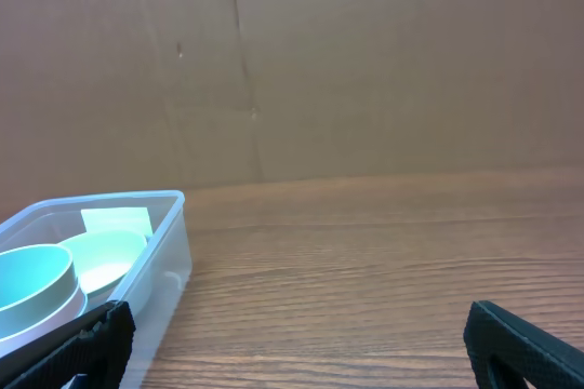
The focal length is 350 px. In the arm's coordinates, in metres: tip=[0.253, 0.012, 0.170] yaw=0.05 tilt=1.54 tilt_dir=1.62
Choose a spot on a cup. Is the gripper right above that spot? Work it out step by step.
Cup: at (11, 292)
Going straight down, the gripper lands: below the picture
Gap right in the picture ≈ -0.221 m
Gap up in the picture ≈ 0.128 m
Picture right, in the arm's axes = (cos(yaw), sin(yaw)) = (cos(0.05), sin(0.05)) = (0.999, 0.050)
Picture up, in the arm's axes = (-sin(yaw), cos(yaw)) = (-0.050, 0.999)
Move = gap right × picture right + gap up × picture up = -0.221 × (0.999, 0.050) + 0.128 × (-0.050, 0.999) = (-0.227, 0.117) m
New position = tip + move = (0.253, 0.012) + (-0.227, 0.117) = (0.026, 0.129) m
Length of the move = √((-0.227)² + 0.117²) = 0.255 m
Lined up (within 0.02 m)? 0.255 ≥ 0.02, so no
